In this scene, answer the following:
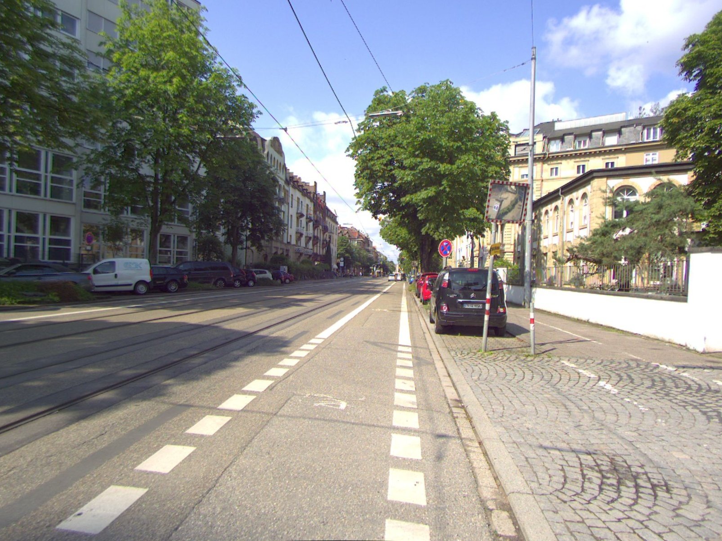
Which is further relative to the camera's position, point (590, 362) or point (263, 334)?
point (263, 334)

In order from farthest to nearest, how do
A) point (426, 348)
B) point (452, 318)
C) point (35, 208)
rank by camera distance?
point (35, 208)
point (452, 318)
point (426, 348)

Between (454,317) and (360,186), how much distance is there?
30.7 metres

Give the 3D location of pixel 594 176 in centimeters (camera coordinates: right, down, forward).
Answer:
(1479, -576, 2897)

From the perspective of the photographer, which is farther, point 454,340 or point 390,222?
point 390,222

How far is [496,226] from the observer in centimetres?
6008

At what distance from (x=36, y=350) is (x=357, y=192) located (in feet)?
118

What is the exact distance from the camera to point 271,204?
38409 mm

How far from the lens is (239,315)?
1081cm

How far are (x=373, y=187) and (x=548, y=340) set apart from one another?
3580 cm

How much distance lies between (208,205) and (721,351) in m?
33.8

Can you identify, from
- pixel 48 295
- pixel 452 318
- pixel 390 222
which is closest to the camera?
pixel 452 318

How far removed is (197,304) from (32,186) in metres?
20.5

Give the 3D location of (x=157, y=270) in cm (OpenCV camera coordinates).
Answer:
(-986, 1, 2111)

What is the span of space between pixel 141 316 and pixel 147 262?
12016 millimetres

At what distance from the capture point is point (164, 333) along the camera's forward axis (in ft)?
26.0

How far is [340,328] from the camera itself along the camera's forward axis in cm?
944

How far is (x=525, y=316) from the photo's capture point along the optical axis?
13.1 m

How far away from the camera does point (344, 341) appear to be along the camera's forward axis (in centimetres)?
801

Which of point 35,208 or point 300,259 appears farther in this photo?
point 300,259

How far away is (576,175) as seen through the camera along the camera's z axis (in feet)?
104

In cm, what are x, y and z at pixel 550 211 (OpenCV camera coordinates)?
(1564, -473, 3753)

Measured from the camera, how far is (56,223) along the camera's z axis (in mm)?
26991
